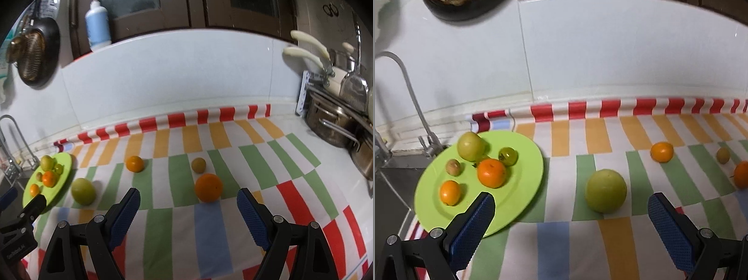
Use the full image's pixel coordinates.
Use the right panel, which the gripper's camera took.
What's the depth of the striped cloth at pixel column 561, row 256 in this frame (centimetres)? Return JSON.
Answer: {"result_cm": 16.4}
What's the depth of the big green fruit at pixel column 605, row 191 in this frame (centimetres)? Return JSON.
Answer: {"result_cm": 18.7}
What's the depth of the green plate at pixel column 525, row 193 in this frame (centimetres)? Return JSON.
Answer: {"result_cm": 21.7}
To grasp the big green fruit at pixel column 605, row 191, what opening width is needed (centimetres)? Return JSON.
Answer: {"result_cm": 4.7}
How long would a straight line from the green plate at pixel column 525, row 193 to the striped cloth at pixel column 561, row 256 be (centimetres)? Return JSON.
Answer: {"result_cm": 8.9}
